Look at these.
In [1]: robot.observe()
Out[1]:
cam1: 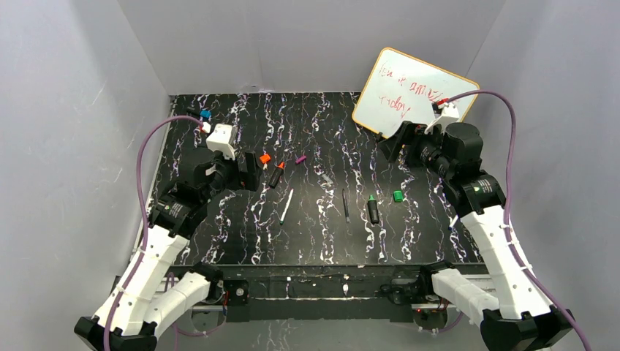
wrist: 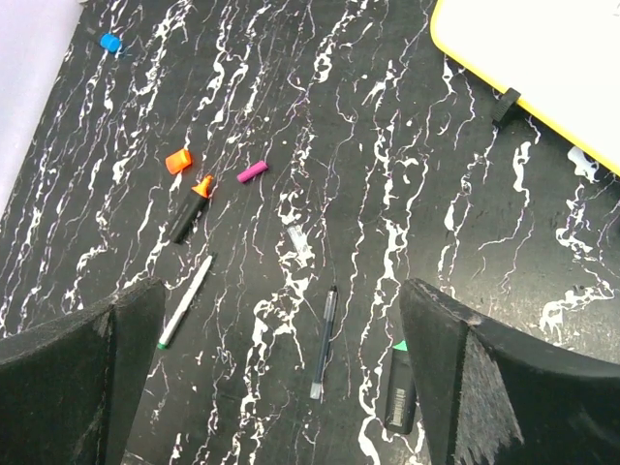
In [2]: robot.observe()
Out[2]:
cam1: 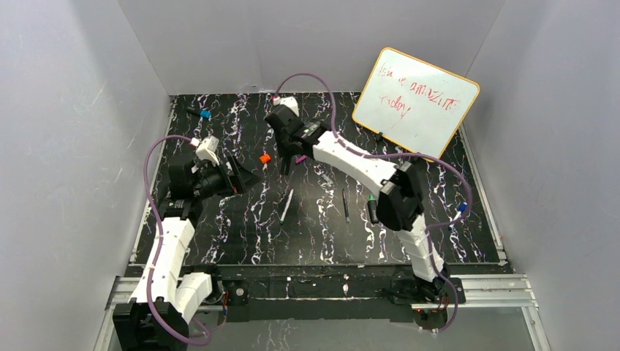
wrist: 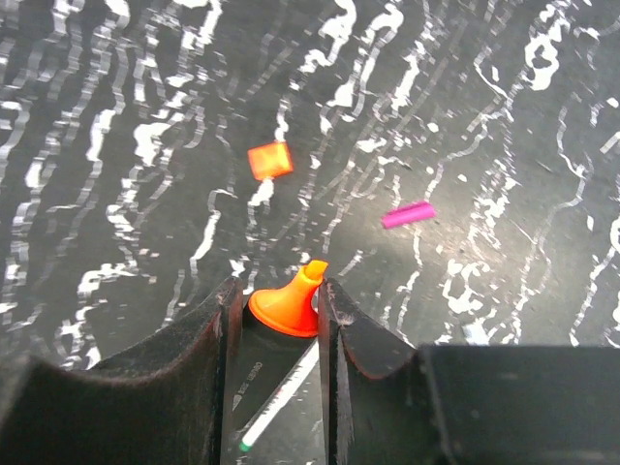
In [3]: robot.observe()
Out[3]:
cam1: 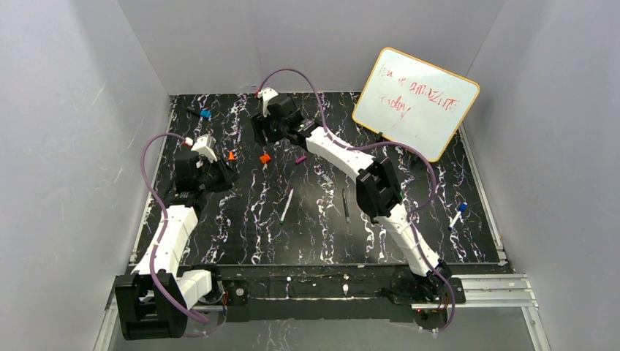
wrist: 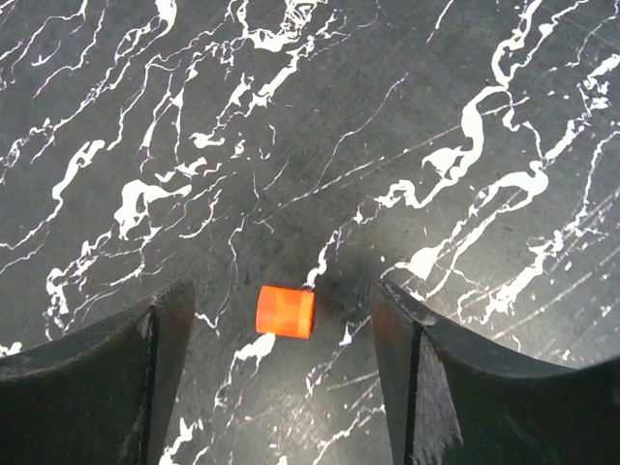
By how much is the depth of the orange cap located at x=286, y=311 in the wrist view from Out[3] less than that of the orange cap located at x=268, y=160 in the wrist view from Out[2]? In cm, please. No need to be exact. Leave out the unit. 12
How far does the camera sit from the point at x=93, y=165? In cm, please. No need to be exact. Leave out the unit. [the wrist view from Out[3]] 29
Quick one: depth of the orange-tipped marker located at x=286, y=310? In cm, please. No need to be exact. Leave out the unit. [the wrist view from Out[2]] 14
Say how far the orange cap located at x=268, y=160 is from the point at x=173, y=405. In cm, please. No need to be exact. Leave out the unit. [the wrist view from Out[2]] 30
